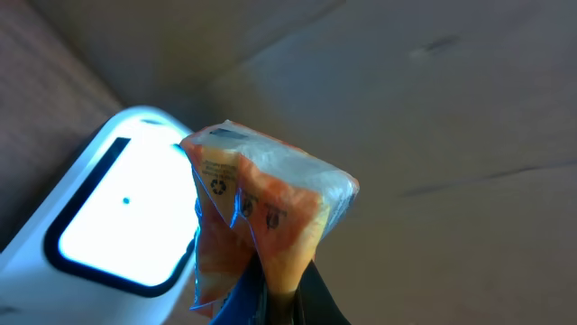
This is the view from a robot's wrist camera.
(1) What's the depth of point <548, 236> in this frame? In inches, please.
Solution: 7.8
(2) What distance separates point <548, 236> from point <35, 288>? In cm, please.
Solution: 29.8
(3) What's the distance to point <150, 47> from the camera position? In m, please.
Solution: 0.213
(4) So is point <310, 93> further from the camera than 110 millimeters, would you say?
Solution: yes
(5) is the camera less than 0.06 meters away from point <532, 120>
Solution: no
